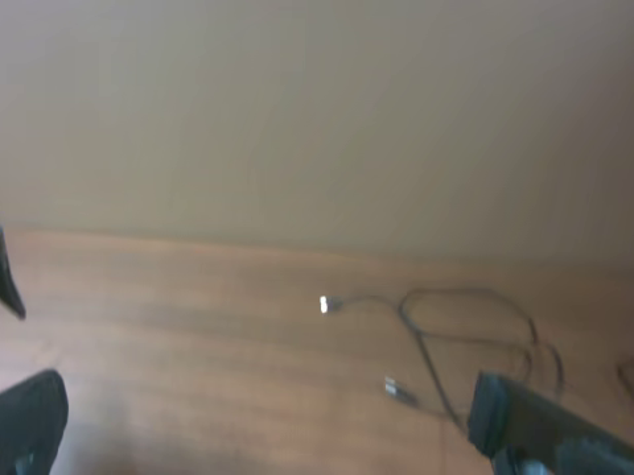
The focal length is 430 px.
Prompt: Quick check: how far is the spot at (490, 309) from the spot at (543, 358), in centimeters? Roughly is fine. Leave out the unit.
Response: 9

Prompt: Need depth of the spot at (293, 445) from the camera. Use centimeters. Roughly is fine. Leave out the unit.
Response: 40

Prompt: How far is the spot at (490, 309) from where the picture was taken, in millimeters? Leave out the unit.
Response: 589

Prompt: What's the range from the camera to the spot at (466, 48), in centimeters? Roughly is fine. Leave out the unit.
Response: 56

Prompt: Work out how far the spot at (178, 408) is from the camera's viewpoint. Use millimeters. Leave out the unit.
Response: 435

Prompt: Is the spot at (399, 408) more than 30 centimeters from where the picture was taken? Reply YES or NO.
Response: YES

